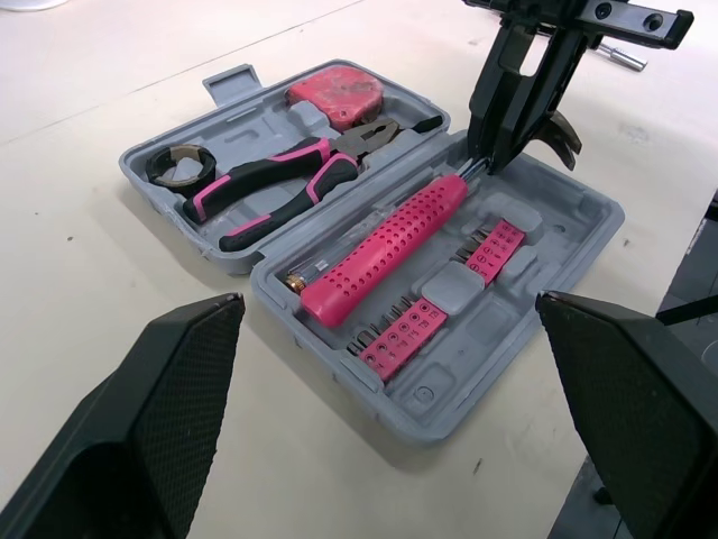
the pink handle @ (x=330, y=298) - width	0.8 inches
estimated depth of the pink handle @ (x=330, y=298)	7.7 inches
